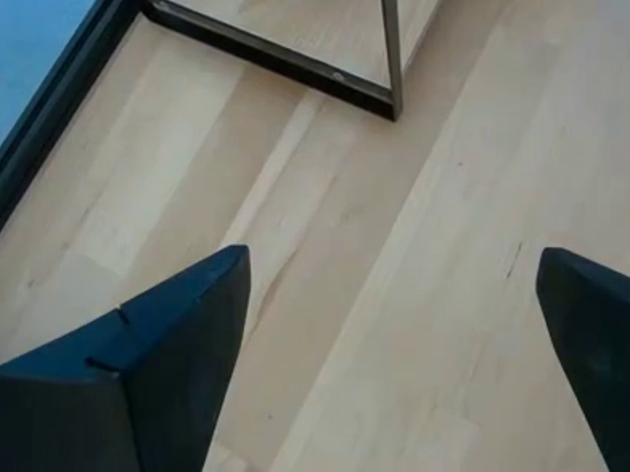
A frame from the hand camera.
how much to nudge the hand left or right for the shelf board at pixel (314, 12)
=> 3.0 centimeters left, more or less.
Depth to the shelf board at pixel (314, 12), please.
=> The depth is 31.7 centimeters.
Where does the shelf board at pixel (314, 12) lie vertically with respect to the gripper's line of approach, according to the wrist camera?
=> I'd say 4.8 centimeters up.
